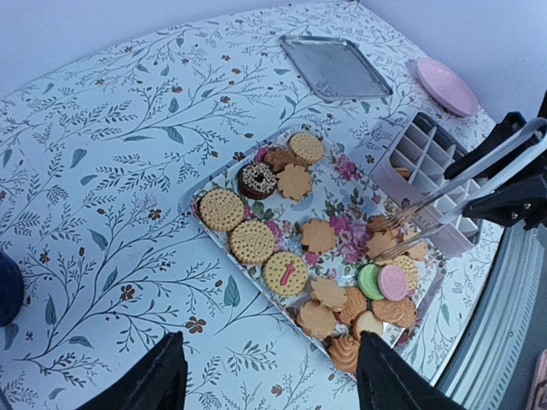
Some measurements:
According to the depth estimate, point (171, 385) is 7.8 cm from the camera.
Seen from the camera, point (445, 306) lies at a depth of 33.6 cm.
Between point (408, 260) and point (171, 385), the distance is 33.7 cm.
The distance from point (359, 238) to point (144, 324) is 26.3 cm.
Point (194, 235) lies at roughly 30.4 cm from the camera.
